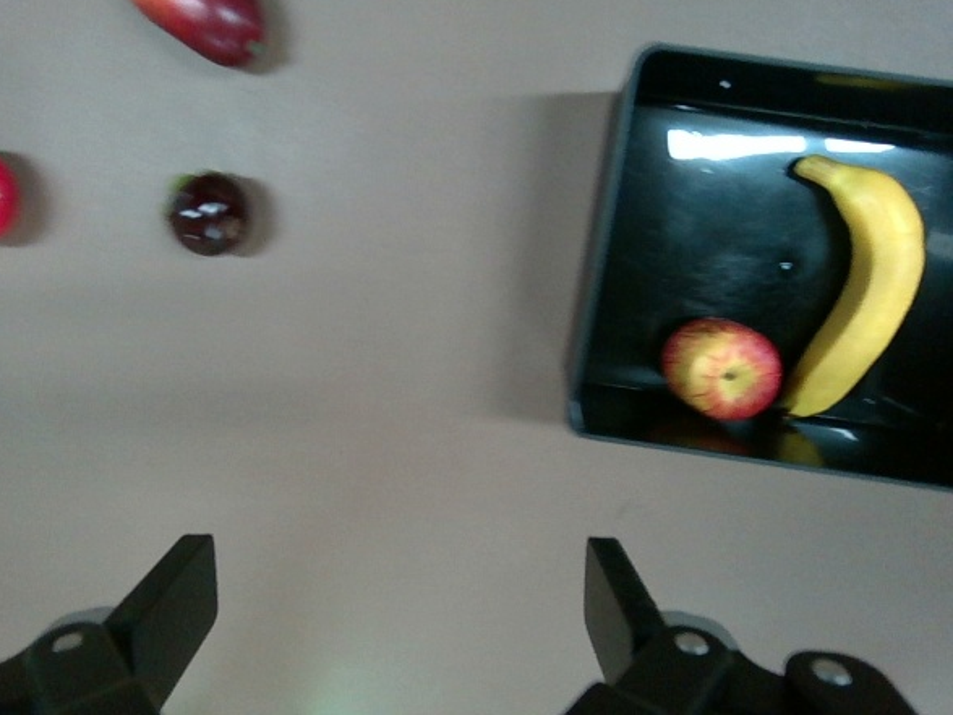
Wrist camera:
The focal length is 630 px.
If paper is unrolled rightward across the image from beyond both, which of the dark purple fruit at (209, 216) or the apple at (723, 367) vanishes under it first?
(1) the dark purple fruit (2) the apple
(1) the dark purple fruit
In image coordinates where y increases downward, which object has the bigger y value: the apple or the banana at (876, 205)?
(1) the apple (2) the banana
(1) the apple
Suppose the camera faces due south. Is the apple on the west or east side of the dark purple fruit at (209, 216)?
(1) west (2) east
(1) west
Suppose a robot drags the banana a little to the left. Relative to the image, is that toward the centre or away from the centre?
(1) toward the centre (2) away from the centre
(1) toward the centre
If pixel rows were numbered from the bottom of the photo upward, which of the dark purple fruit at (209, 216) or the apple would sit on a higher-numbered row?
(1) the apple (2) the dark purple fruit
(2) the dark purple fruit
